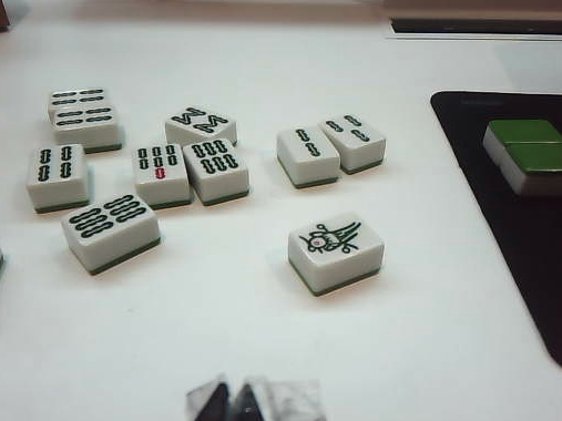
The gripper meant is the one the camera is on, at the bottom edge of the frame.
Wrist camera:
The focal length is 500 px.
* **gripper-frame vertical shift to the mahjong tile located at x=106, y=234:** Down 66 mm.
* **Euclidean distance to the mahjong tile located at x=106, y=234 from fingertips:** 196 mm.
